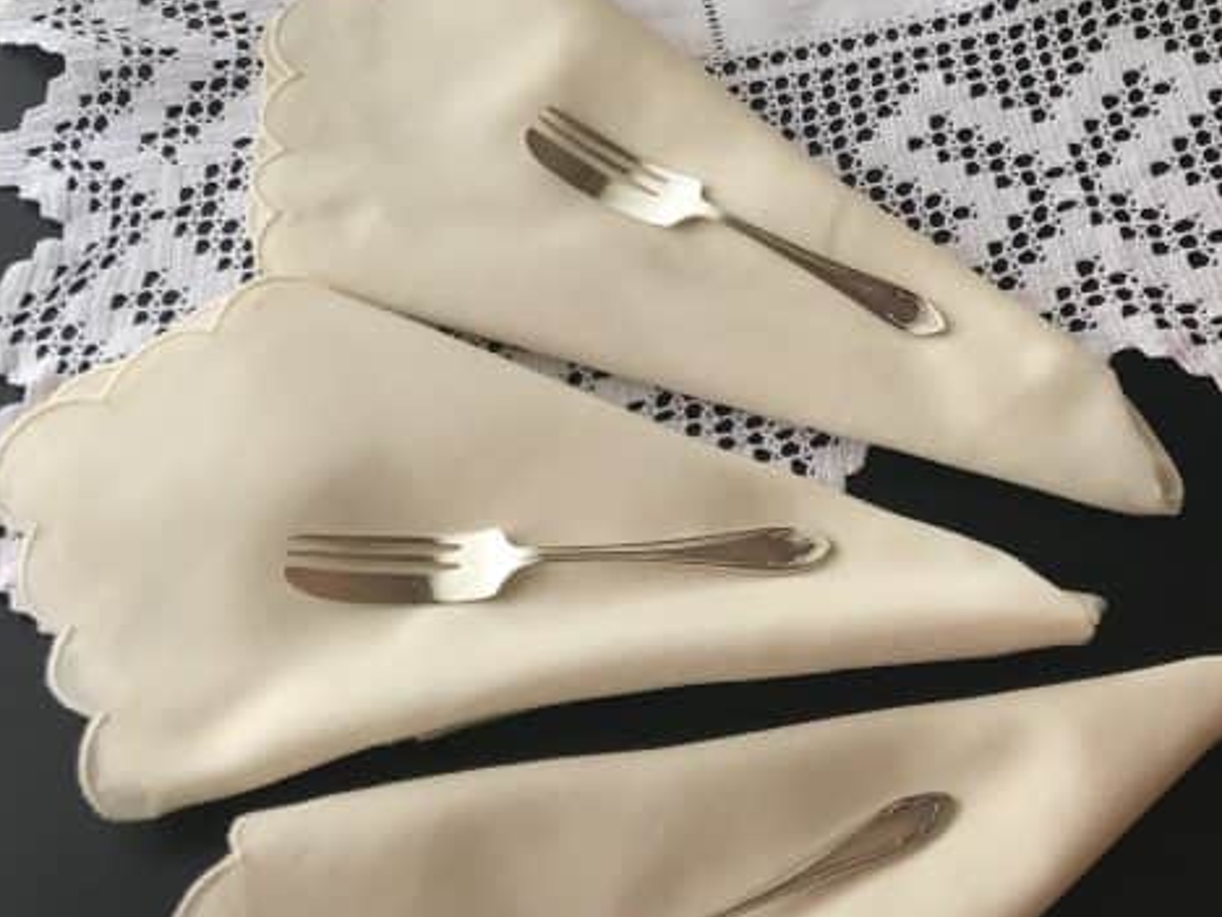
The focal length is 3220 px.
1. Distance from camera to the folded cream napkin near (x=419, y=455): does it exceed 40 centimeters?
Yes.
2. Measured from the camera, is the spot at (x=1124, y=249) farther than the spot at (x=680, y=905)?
Yes.
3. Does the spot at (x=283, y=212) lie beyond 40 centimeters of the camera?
Yes.
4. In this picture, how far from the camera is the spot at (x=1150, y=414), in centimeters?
~95.2 centimeters.
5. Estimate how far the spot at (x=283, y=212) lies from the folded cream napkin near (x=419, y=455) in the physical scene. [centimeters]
~9.9 centimeters.
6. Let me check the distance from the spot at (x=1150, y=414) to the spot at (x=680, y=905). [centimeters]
~20.7 centimeters.
